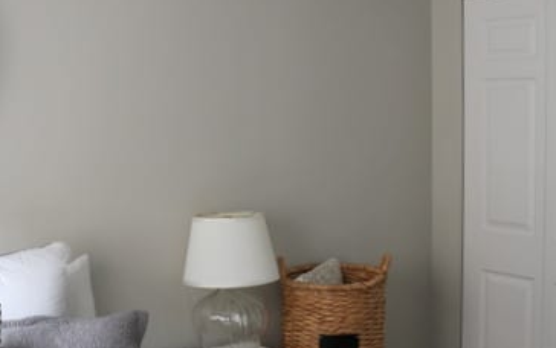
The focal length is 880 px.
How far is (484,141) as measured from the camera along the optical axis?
3728mm

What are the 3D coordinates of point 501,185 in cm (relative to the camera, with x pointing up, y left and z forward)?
(-5, -94, 367)

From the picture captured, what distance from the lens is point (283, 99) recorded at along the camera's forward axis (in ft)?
11.3

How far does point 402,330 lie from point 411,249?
1.20 feet

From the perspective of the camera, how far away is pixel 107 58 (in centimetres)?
299

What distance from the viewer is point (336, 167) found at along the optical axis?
143 inches

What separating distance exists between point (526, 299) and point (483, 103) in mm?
846

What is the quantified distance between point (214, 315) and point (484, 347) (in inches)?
53.8

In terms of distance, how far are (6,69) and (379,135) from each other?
1.61 m

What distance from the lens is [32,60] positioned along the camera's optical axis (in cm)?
284

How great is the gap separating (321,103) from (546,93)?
2.93ft

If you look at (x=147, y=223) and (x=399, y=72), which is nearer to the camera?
(x=147, y=223)

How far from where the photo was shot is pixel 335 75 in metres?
3.60

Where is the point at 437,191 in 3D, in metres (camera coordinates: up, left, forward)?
(-0.08, -0.72, 3.95)

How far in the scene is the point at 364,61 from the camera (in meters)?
3.69

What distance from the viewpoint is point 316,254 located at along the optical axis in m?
3.60

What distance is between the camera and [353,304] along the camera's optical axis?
3.19 metres

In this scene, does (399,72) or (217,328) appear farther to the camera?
(399,72)

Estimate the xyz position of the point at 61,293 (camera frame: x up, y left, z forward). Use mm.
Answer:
(-350, 628, 2600)

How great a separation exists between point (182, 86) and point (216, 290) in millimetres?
739
